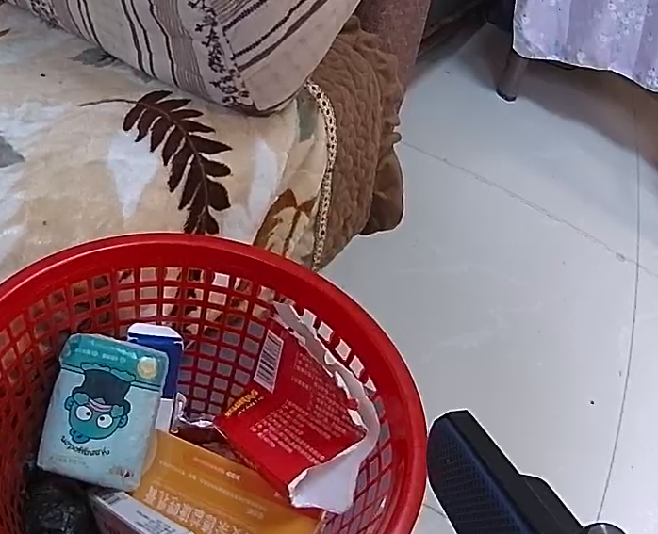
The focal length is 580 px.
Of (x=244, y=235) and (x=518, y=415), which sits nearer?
(x=244, y=235)

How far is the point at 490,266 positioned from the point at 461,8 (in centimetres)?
98.2

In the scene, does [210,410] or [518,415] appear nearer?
[210,410]

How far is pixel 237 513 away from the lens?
10.54 inches

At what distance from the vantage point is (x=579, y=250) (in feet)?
3.872

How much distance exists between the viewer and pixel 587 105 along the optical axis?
6.098ft

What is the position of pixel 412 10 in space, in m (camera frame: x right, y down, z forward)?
(0.121, -0.324, 0.693)

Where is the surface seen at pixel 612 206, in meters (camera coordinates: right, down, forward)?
(0.741, -0.142, 1.363)

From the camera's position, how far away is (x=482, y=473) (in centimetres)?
9.3

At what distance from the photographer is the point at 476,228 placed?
3.770 feet

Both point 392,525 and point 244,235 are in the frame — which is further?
point 244,235

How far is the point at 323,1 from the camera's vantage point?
0.352 metres

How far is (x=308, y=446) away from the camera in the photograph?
26.3 centimetres

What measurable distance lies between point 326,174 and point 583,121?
152.8 centimetres

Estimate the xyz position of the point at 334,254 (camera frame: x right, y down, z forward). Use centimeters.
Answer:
(0.6, -1.3, 61.9)

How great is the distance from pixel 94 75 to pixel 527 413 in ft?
2.448

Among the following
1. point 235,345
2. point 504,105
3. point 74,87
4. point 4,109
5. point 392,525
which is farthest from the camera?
point 504,105

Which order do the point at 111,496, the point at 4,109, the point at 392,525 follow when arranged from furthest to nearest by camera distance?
the point at 4,109, the point at 111,496, the point at 392,525

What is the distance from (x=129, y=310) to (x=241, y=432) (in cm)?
9.1

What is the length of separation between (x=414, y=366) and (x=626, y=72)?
1.248 metres

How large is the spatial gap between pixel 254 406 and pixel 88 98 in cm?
25.9

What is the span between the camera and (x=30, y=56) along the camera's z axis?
1.433 feet

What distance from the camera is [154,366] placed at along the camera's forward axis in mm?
283
